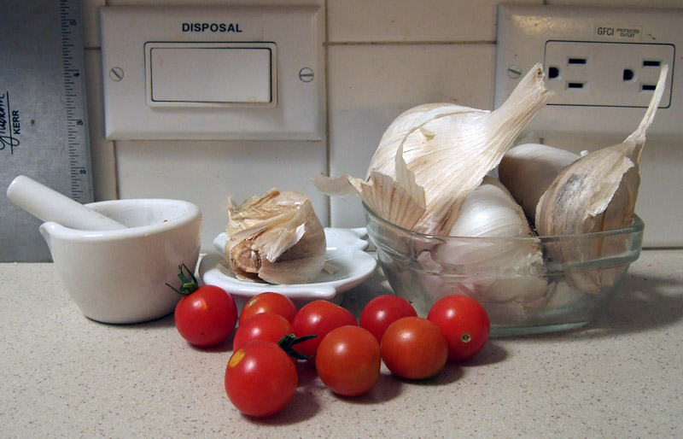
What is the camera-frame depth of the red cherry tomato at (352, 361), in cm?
22.7
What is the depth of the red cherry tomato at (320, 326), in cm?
25.2
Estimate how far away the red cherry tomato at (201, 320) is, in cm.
26.1
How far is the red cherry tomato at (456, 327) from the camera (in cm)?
24.7
